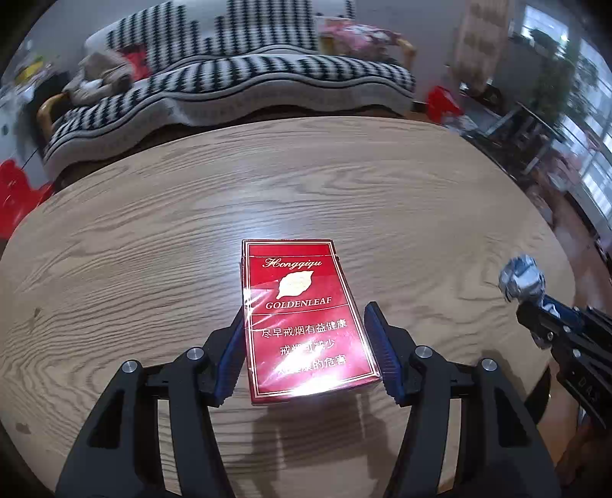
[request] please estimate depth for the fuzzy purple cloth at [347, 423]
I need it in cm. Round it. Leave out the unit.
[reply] no fuzzy purple cloth in this image
[request] Tell me the distance from the viewpoint to the spot at pixel [287, 318]. I need it in cm. Round it. Leave out the unit.
[reply] 10
[request] What's the range from the camera to the red cardboard cigarette pack at [306, 325] in cm? Round it. Leave out the unit.
[reply] 10
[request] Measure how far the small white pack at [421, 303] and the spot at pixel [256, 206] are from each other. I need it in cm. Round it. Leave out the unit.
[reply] not in this picture
[request] Distance of the spot at pixel [457, 210] from the lens in cm? Round it. Leave out the unit.
[reply] 27
